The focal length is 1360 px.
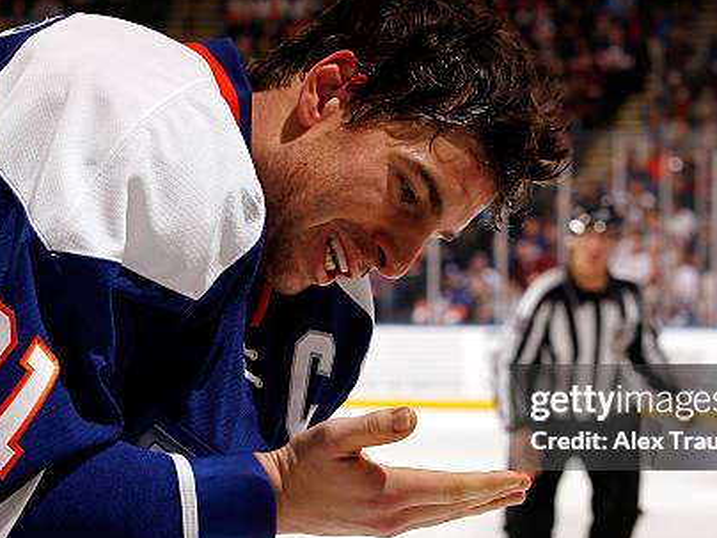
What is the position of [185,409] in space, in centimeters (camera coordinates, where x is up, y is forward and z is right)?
(-10, 98, -12)

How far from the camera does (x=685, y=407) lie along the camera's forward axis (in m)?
1.48

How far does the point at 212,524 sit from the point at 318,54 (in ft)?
1.42

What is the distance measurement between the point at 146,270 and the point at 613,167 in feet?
29.8

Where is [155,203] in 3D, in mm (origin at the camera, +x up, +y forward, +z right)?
(40, 838, -124)

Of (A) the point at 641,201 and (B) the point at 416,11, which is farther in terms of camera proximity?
(A) the point at 641,201

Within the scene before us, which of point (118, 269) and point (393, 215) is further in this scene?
point (393, 215)

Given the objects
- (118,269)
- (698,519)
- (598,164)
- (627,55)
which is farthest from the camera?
(627,55)

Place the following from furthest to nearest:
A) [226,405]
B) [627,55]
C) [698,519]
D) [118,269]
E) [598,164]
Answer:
[627,55], [598,164], [698,519], [226,405], [118,269]

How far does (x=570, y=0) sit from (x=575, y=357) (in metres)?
11.1

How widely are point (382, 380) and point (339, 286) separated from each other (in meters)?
7.36

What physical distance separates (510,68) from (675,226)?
860 centimetres

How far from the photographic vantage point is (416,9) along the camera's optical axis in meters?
1.09

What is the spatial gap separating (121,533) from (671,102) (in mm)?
13028

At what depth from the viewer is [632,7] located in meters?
14.7

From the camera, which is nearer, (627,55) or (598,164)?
(598,164)

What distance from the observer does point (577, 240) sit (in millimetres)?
4649

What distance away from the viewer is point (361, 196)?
1014 millimetres

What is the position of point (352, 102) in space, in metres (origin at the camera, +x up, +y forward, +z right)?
(0.13, 1.04, 0.00)

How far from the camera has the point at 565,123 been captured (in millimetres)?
1181

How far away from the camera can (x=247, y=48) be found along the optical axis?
41.7 ft

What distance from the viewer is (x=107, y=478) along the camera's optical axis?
84cm

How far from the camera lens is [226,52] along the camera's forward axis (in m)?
1.07
